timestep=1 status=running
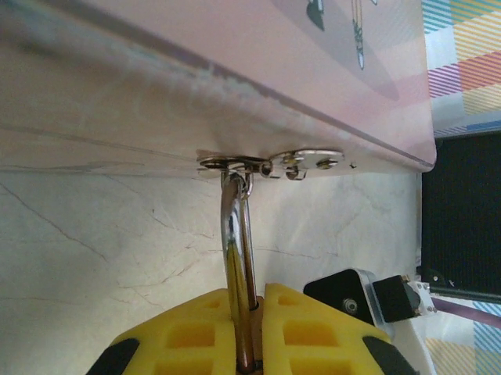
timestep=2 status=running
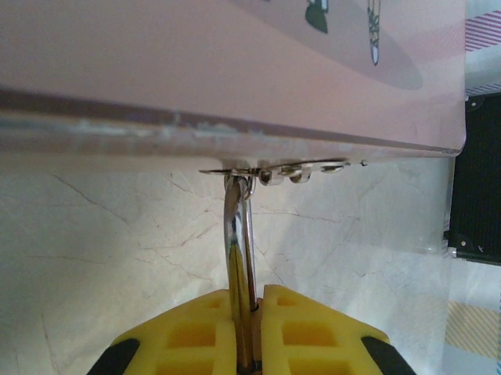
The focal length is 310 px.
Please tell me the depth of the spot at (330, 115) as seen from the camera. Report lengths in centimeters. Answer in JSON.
{"estimate_cm": 6.3}
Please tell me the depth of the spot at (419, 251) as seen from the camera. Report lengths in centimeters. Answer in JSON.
{"estimate_cm": 42.1}
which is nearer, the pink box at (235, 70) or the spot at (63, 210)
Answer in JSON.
{"estimate": "pink box at (235, 70)"}
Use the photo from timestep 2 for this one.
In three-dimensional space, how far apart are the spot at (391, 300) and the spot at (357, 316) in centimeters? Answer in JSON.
{"estimate_cm": 9.2}
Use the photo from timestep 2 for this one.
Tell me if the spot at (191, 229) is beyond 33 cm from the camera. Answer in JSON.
{"estimate": false}
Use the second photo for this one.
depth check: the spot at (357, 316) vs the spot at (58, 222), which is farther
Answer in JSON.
{"estimate": "spot at (357, 316)"}
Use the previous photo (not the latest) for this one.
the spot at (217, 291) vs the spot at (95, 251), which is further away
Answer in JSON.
{"estimate": "spot at (95, 251)"}
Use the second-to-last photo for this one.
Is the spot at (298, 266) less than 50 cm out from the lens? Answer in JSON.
{"estimate": true}
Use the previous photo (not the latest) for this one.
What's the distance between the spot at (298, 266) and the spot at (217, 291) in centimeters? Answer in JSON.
{"estimate_cm": 14.1}
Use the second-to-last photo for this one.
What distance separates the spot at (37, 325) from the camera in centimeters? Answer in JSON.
{"estimate_cm": 9.1}
